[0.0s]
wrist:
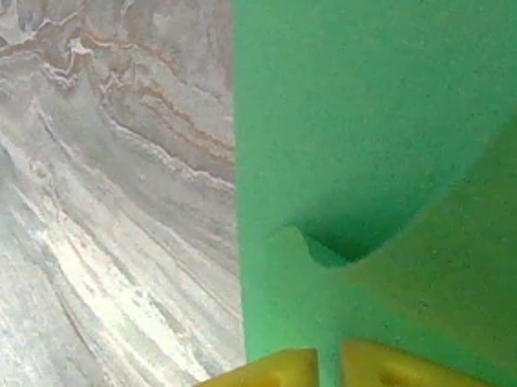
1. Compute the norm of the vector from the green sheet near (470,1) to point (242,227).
Approximately 5.9 centimetres
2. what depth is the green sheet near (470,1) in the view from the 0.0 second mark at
Approximately 6.7 centimetres
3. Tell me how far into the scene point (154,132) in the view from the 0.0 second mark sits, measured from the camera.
Approximately 13.5 centimetres
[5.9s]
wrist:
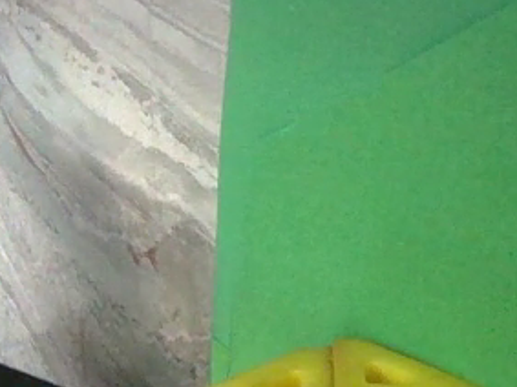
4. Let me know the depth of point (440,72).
Approximately 7.2 centimetres
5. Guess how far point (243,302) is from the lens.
Approximately 11.1 centimetres
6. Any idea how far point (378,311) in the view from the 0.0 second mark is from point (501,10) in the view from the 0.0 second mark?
Approximately 4.0 centimetres
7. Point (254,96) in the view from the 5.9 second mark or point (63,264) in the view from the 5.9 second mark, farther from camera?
Point (63,264) in the view from the 5.9 second mark
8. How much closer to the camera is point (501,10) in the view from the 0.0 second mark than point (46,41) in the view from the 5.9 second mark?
9.3 centimetres
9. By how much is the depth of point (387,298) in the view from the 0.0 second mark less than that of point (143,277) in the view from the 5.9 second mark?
5.9 centimetres
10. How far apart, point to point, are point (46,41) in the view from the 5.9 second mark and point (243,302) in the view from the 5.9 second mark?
Approximately 8.1 centimetres
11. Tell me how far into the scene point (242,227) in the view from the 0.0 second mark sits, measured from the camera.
Approximately 11.5 centimetres
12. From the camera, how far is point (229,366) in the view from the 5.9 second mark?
Approximately 11.9 centimetres
